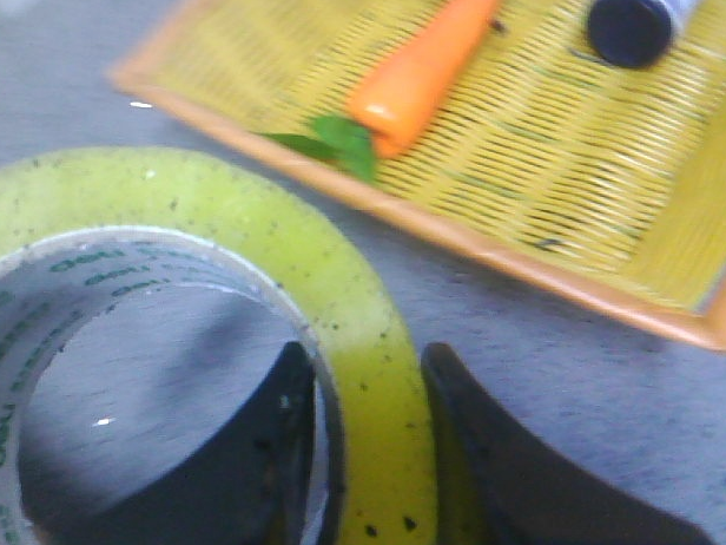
Q: the depth at point [434, 80]?
A: 28.8 cm
Q: Depth reading at point [316, 270]?
A: 10.1 cm
Q: How do point [480, 451] and point [317, 100] compare, which is closer to the camera?
A: point [480, 451]
Q: what depth is point [541, 198] at
A: 29.0 cm
Q: Depth of point [118, 327] from the viewer?
A: 28.9 cm
Q: Is the gap between the camera and point [153, 304] smaller than 20 cm?
A: nope
